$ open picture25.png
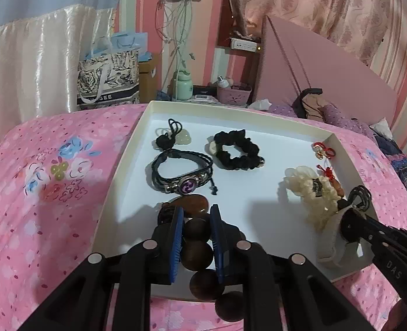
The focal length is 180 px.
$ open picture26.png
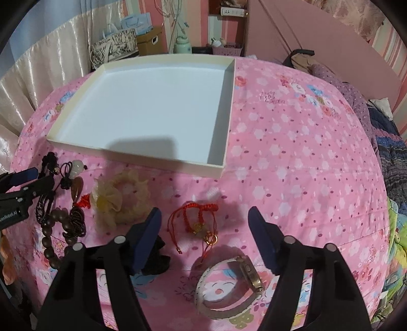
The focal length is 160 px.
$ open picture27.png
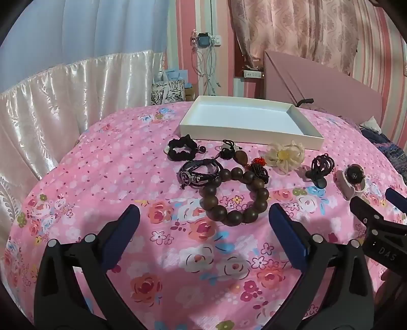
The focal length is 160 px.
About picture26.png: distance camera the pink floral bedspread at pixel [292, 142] 194 mm
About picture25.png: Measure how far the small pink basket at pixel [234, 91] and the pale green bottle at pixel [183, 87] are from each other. 273 mm
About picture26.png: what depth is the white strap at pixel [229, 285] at 128 mm
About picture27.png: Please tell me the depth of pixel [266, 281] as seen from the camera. 112 mm
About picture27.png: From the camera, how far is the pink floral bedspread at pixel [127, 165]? 263 mm
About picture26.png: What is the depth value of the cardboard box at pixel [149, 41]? 631 mm
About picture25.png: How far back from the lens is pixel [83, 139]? 203 mm
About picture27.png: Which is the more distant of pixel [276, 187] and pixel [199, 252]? pixel [276, 187]
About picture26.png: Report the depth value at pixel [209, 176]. 176 mm
